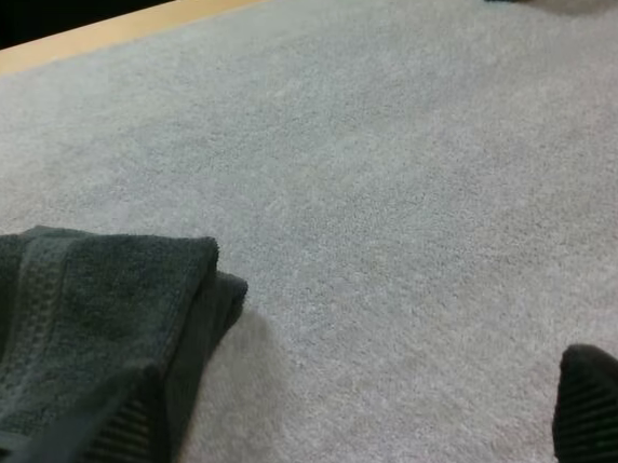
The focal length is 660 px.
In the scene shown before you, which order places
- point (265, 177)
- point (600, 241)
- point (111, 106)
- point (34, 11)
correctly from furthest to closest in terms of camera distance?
point (34, 11) → point (111, 106) → point (265, 177) → point (600, 241)

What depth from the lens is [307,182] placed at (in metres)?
0.49

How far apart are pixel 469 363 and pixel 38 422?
0.745 ft

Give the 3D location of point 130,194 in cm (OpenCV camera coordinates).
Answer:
(-13.5, -2.8, 50.4)

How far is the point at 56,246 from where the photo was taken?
15.27 inches

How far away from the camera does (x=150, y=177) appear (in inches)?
20.27

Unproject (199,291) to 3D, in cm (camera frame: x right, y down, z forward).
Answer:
(-6.1, 3.4, 36.9)

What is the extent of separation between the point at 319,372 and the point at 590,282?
0.561 ft

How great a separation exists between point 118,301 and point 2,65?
41.4cm

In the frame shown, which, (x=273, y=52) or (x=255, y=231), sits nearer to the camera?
(x=255, y=231)

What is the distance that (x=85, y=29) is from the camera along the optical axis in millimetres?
694

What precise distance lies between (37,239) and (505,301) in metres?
0.28

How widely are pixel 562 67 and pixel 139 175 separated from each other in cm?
35.1

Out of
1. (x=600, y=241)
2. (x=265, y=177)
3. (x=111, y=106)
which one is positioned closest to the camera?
(x=600, y=241)

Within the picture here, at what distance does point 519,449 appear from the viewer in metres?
0.33

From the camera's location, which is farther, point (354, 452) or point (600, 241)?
point (600, 241)

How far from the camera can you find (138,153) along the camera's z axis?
0.54 m

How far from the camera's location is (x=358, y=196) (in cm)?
46.9

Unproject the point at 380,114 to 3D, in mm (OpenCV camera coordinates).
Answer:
(58, -94, 528)

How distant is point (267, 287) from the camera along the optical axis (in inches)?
16.64

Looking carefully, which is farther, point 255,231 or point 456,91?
point 456,91

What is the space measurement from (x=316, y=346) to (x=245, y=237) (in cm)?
10.6

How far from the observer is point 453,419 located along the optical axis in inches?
13.47
